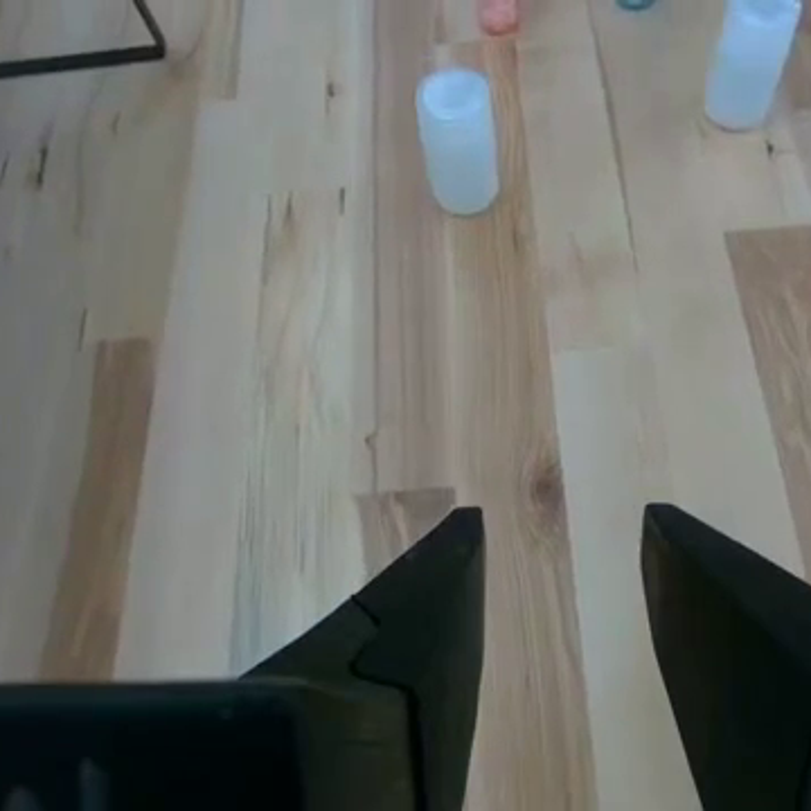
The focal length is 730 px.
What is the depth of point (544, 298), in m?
0.33
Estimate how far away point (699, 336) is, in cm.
32.2
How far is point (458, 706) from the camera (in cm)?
7.9
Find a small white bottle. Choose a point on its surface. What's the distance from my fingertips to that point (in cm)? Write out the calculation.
Where the fingertips would meet: at (563, 543), depth: about 11.0 cm
Small white bottle: at (456, 136), depth: about 31.1 cm
Forward = object depth - fingertip depth = 31.1 - 11.0 = 20.1 cm
Right of the fingertips: about -2.7 cm
Down from the fingertips: about -13.8 cm
Distance = sqrt(forward^2 + right^2 + down^2) = sqrt(20.1^2 + (-2.7)^2 + (-13.8)^2) = 24.5 cm
